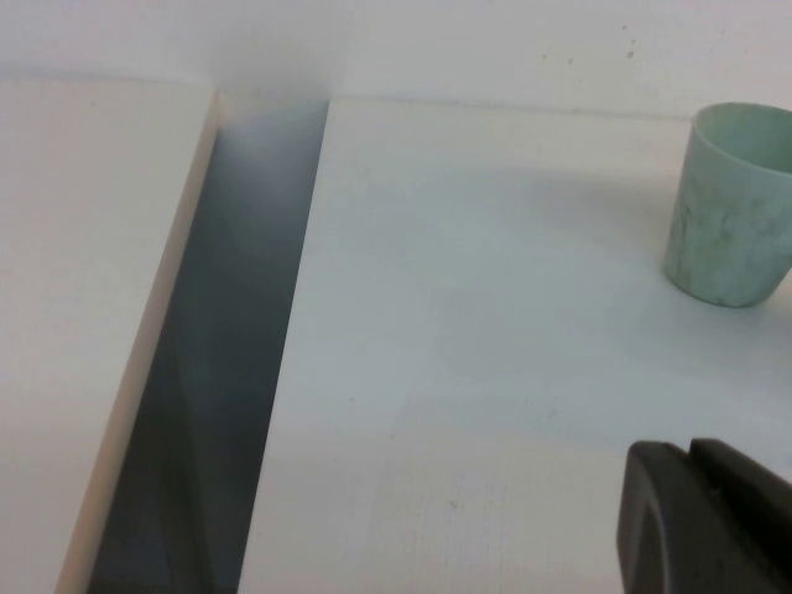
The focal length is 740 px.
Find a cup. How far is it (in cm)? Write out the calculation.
Pixel: (731, 206)
Edge pixels: (719, 304), (758, 104)
Apparent span = sqrt((758 - 719)^2 + (304 - 104)^2) = 204 px
Physical span ≈ 10.8 cm
Distance = focal length * physical span / apparent span = 740 * 10.8 / 204 = 39.2 cm
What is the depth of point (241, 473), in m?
0.911
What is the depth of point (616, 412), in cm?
34.1
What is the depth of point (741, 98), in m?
0.590
